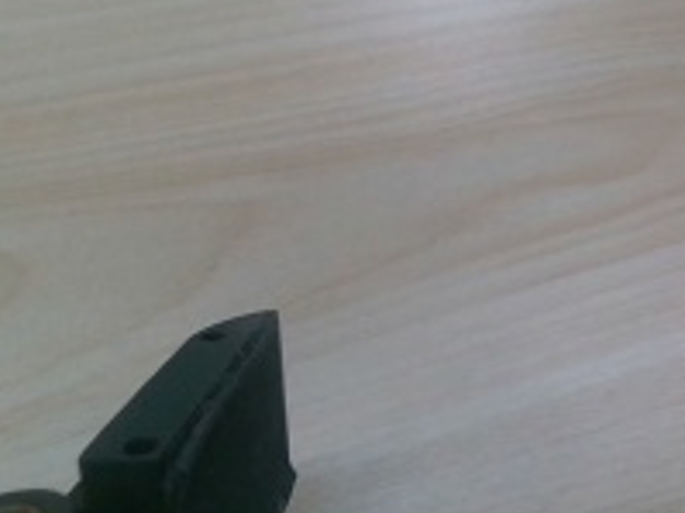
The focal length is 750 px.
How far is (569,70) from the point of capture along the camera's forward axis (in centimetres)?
17.3

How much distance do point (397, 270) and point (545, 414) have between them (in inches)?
1.57

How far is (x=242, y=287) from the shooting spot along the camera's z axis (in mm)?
146

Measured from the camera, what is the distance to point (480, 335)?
0.139 m

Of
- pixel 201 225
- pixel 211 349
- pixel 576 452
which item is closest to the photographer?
pixel 211 349

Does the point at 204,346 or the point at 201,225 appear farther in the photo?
the point at 201,225

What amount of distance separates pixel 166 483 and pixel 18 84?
0.433ft

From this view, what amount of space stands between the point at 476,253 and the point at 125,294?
6.7 centimetres

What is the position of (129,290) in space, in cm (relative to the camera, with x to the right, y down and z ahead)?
(-3.9, 0.7, 14.7)

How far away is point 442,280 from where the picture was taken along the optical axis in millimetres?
145

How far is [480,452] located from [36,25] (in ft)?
0.450

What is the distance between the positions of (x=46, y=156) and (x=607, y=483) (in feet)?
0.419

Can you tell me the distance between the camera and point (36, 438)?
133mm

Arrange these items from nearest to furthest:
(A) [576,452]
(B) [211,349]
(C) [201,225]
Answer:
1. (B) [211,349]
2. (A) [576,452]
3. (C) [201,225]

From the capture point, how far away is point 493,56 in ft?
0.575

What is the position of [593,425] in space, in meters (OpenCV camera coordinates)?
(0.045, 0.030, 0.128)

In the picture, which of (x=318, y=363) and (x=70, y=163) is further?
(x=70, y=163)

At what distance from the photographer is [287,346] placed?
0.459ft

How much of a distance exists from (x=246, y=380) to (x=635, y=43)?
0.456 feet

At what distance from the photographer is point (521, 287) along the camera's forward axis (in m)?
0.144

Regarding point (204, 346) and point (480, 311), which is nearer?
point (204, 346)

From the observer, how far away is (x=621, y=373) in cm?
13.3

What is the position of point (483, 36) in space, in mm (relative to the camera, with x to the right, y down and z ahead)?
(34, -52, 179)
